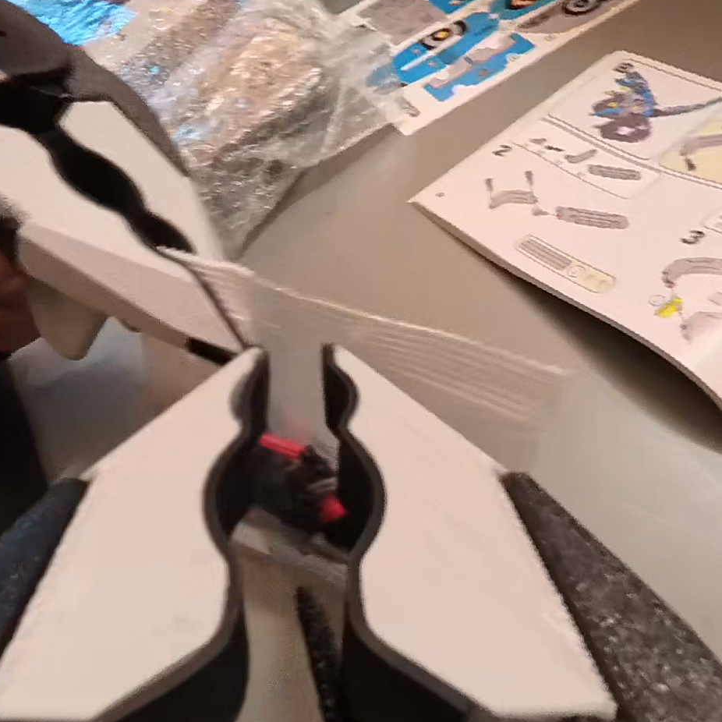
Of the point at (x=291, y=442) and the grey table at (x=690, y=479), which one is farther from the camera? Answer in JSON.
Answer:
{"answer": "grey table at (x=690, y=479)"}
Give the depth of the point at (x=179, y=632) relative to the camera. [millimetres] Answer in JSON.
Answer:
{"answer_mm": 67}
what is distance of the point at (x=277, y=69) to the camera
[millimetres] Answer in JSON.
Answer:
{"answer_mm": 318}
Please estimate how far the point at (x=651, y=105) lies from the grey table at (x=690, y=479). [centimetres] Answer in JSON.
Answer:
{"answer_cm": 17.8}
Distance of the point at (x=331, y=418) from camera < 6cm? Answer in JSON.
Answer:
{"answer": false}
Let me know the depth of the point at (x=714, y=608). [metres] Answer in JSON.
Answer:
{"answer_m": 0.189}
